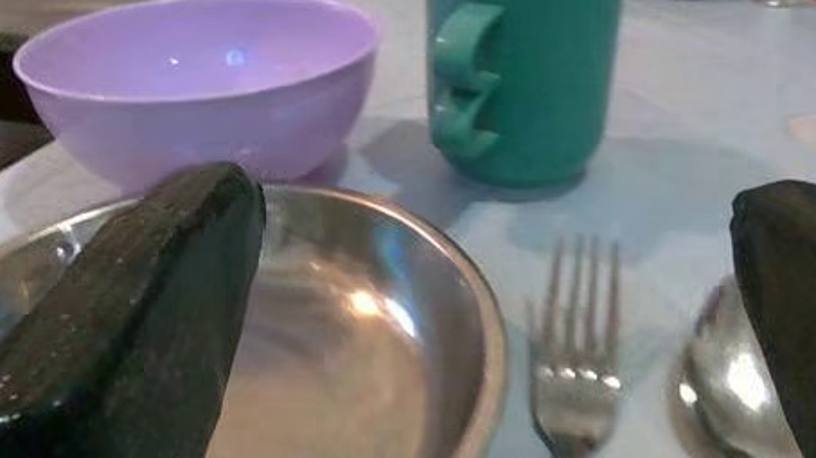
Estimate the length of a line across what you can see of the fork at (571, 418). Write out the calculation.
Actual span ≈ 2.1 cm
Opposite edges: (534, 419), (615, 418)
Span in the image = √((615 − 534)² + (419 − 418)²) = 81 px
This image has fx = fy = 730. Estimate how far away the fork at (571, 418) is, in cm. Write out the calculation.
Depth = focal length × actual span / span in the image = 730 × 2.1 / 81 = 18.9 cm
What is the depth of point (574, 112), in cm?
27.8
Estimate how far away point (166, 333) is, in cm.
6.7
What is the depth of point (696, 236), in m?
0.273
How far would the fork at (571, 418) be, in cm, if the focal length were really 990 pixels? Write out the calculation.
Depth = focal length × actual span / span in the image = 990 × 2.1 / 81 = 25.7 cm
